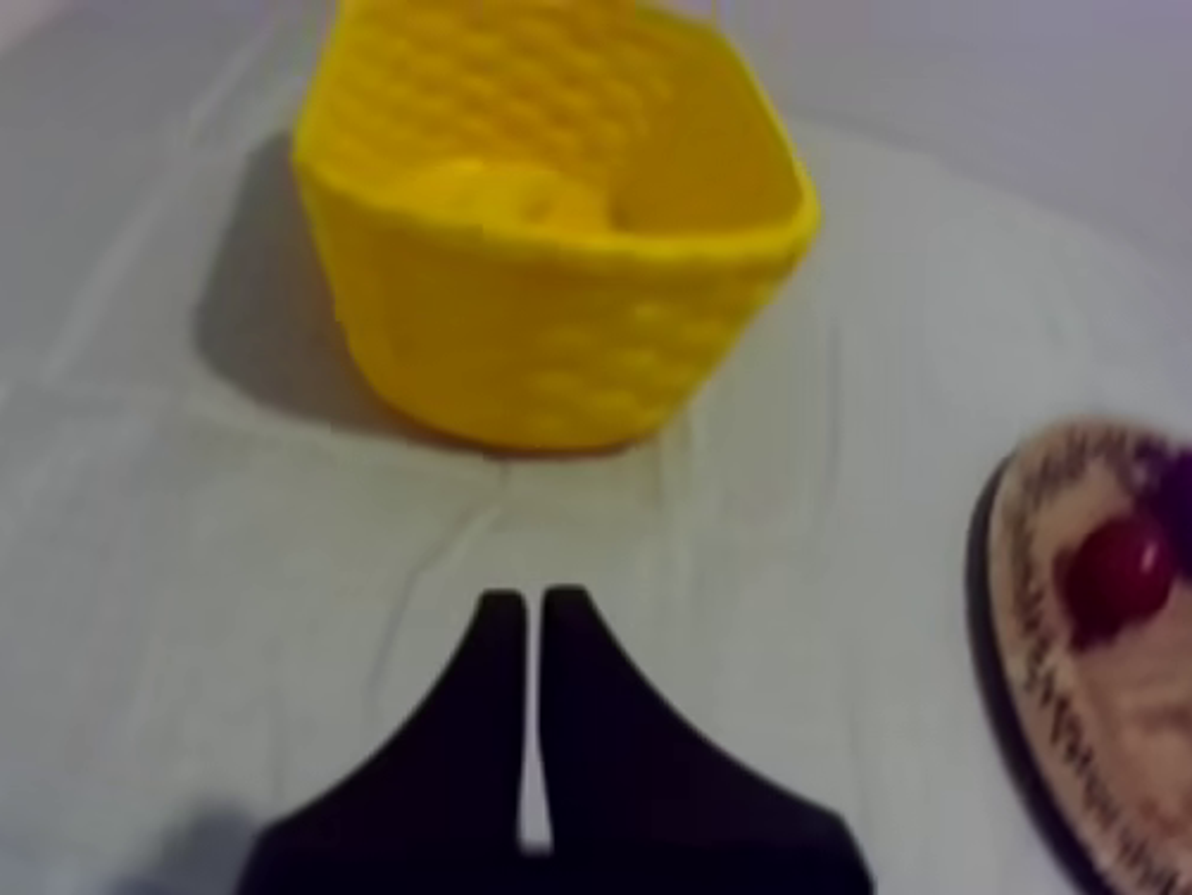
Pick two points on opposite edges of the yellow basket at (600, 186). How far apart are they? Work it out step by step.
True size ≈ 18.3 cm
Edges: (312, 224), (817, 224)
Apparent size = 817 − 312 = 505 px
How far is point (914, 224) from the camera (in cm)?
59.9
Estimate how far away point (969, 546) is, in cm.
39.1
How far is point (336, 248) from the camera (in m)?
0.320
